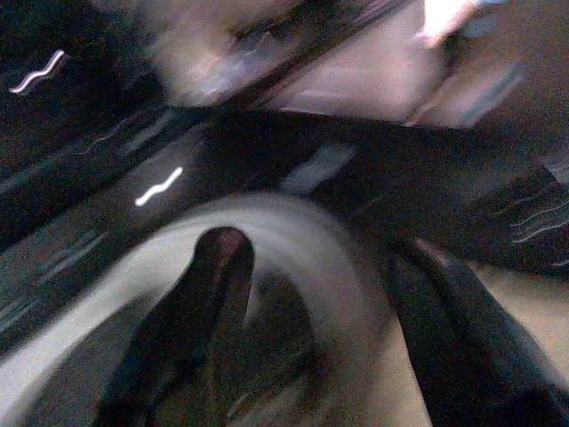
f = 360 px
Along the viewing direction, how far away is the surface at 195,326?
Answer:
About 2.5 in.
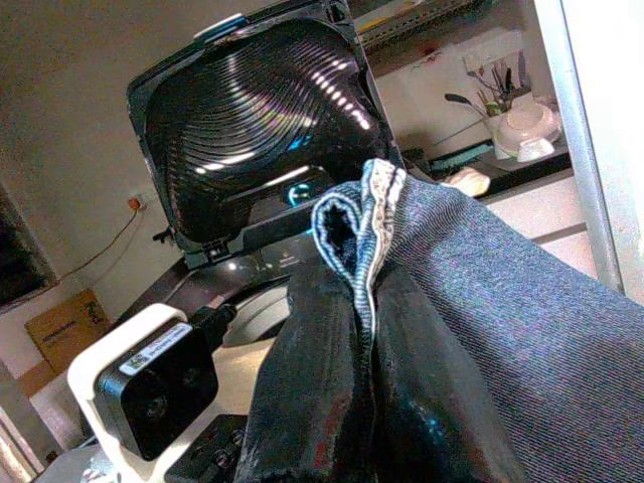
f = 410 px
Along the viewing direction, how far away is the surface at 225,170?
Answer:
About 30.7 in.
